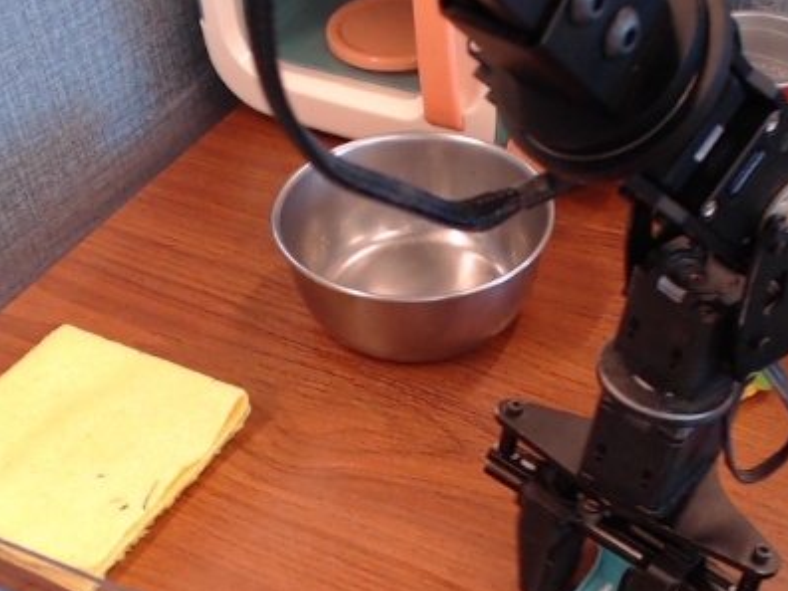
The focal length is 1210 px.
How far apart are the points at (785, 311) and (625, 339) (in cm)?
4.5
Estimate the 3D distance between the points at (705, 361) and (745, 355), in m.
0.011
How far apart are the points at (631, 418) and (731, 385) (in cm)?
3.0
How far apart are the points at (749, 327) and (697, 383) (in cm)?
2.5
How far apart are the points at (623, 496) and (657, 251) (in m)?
0.079
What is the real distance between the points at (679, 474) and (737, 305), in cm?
6.3
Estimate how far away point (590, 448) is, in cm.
36.8
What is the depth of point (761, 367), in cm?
33.6
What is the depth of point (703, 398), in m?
0.340
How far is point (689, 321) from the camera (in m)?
0.322
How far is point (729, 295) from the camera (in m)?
0.320
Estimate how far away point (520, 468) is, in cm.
40.1
